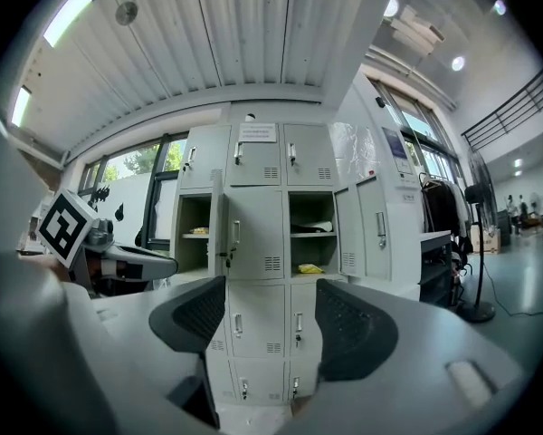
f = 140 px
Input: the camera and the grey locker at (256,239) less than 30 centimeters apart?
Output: No.
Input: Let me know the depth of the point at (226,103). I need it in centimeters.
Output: 124.7
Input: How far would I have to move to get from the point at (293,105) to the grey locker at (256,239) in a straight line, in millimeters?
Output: 1563
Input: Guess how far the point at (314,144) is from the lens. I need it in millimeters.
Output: 709
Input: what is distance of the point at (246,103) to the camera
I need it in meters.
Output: 1.274
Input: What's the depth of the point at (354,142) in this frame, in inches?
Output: 31.5
